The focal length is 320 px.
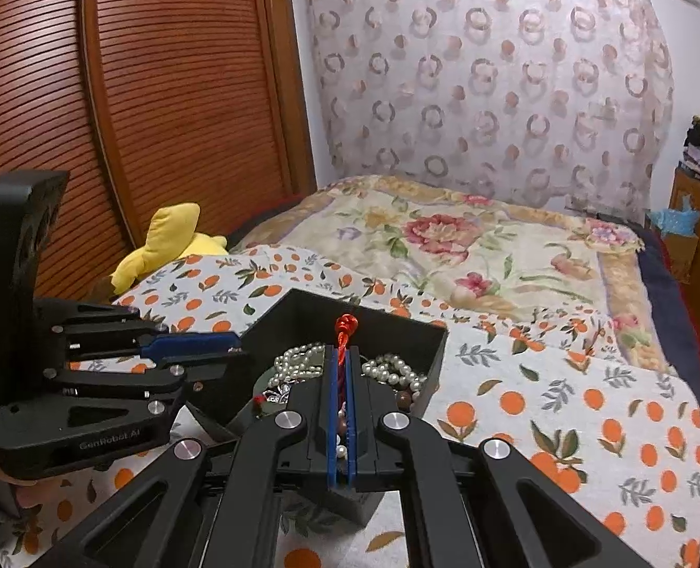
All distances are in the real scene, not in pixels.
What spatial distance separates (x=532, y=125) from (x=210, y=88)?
1649 millimetres

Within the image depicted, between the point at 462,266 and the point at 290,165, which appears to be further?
the point at 290,165

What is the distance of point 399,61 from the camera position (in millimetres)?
1603

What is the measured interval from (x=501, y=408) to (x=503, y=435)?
0.077ft

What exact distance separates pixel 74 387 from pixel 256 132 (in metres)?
1.181

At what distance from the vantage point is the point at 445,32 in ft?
4.503

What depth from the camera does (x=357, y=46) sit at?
163.9 cm

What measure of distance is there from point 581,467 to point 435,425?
4.55 inches

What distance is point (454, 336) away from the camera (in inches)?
10.71

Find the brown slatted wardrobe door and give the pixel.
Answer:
(30,82)

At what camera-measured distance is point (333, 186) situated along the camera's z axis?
4.408ft

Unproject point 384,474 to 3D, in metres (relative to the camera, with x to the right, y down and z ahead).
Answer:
(0.009, 0.046, 0.068)

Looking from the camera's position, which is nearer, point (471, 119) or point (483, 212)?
point (483, 212)

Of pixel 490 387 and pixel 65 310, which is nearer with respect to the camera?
pixel 65 310

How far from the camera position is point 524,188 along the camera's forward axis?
1689 millimetres

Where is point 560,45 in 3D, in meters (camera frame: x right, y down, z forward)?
(1.162, -1.288, 1.092)

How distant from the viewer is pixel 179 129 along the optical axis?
78.7 centimetres

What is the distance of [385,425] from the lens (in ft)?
0.256
